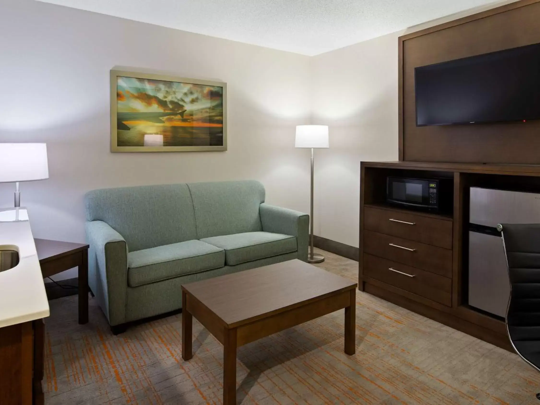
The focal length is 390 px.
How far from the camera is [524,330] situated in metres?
1.55

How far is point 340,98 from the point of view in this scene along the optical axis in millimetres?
4265

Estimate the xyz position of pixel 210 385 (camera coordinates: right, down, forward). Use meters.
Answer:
(-0.31, 0.95, 2.00)

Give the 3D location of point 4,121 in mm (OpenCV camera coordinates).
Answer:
(-1960, -599, 2780)

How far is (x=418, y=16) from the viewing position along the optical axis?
328cm

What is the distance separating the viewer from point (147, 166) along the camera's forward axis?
11.5 ft

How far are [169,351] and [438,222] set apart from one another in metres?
1.96

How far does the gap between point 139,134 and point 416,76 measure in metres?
2.39

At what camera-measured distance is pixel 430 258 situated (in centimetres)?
278

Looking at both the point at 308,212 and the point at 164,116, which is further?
the point at 308,212

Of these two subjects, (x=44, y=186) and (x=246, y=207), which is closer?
(x=44, y=186)

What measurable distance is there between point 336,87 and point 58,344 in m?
3.55

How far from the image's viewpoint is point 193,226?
346 centimetres

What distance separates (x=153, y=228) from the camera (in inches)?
127

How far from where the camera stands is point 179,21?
10.9 ft

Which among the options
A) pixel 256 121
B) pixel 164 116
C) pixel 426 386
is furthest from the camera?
pixel 256 121

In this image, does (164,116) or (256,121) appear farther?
(256,121)

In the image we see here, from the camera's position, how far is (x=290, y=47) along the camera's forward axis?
13.9 feet

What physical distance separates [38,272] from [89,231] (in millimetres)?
1863

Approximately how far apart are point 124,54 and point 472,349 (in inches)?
134

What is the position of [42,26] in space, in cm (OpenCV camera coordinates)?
(-174, -134, 288)

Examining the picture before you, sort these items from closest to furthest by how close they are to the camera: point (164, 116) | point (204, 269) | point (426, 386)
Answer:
point (426, 386) < point (204, 269) < point (164, 116)

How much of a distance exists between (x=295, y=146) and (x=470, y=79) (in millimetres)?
1734
